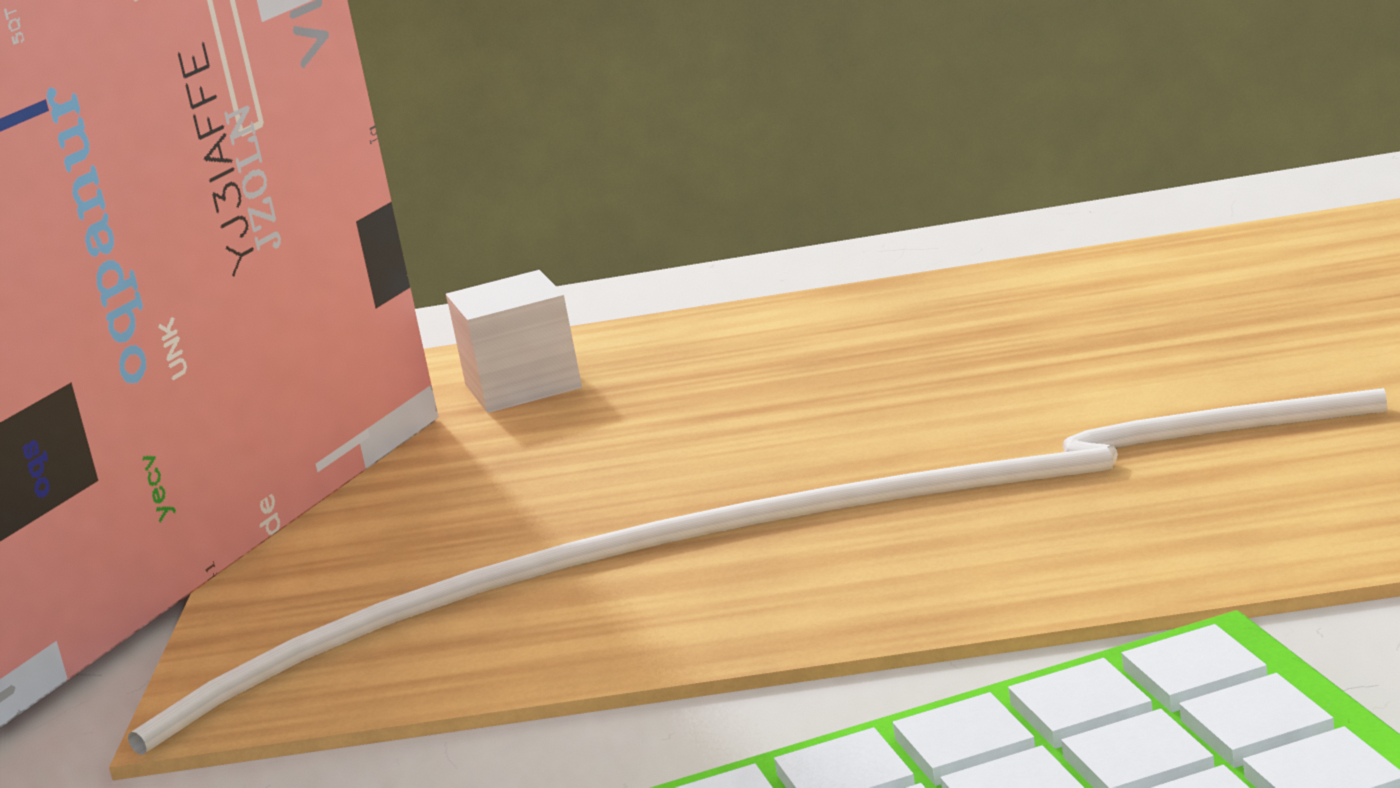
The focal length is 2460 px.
Report the depth value at pixel [1305, 385]. (in m) Answer in a sentence.
Along the camera's viewing axis, pixel [1305, 385] is 0.501m out.
Seen from the camera, which is farther off, pixel [138, 398] or pixel [1354, 768]? Answer in a sentence.
When pixel [138, 398] and pixel [1354, 768] are compared by camera distance, the farther is pixel [138, 398].
What depth would a depth sensor at the camera report for pixel [1171, 464] in m? Answer in a sentence.
In camera coordinates, pixel [1171, 464] has a depth of 0.475m.
What's the camera's distance to pixel [251, 254] in m? Answer in a sentence.
The depth at pixel [251, 254] is 0.507m.
